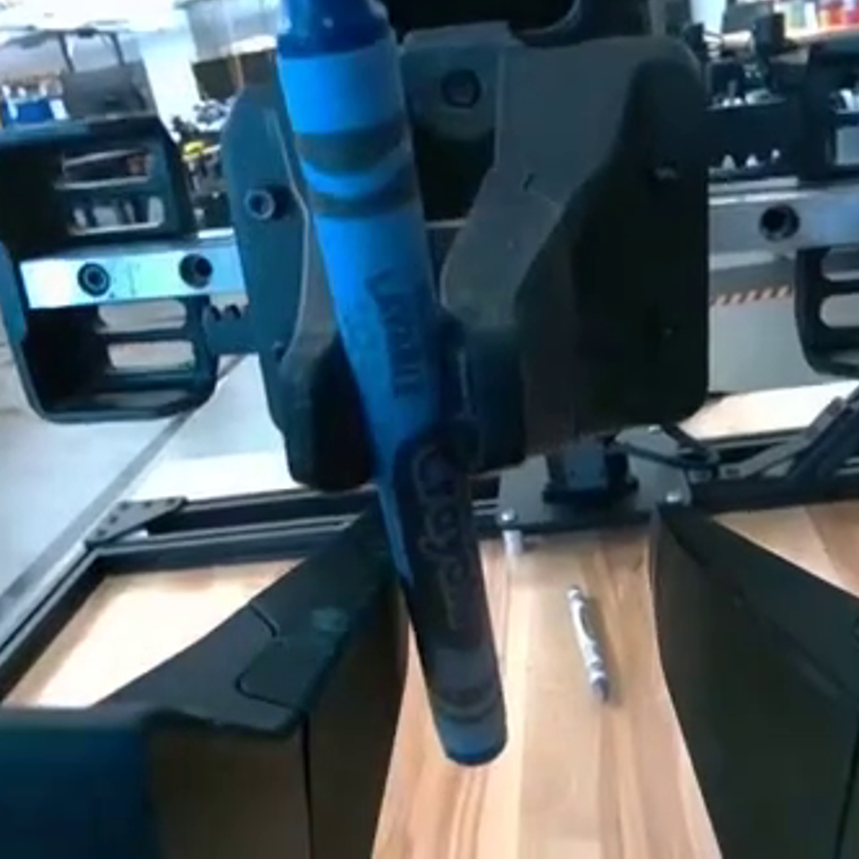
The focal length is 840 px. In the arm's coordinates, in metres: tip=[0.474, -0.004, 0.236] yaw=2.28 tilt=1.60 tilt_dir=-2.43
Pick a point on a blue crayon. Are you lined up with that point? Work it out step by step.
Blue crayon: pixel (399, 368)
Spot straight below the gripper: (540, 547)
Gap right in the picture ≈ -0.009 m
Gap up in the picture ≈ -0.028 m, ignoring height (the point only appears above the landing spot because of the viewpoint)
Picture right, in the arm's axes = (cos(yaw), sin(yaw)) = (cos(2.28), sin(2.28)) = (-0.651, 0.759)
Picture up, in the arm's axes = (-sin(yaw), cos(yaw)) = (-0.759, -0.651)
Move = gap right × picture right + gap up × picture up = -0.009 × (-0.651, 0.759) + (-0.028) × (-0.759, -0.651) = (0.027, 0.011) m
Target = tip + move = (0.474, -0.004) + (0.027, 0.011) = (0.501, 0.007) m
Distance to move = √(0.027² + 0.011²) = 0.029 m
Lined up (within 0.02 m)? 0.029 ≥ 0.02, so no
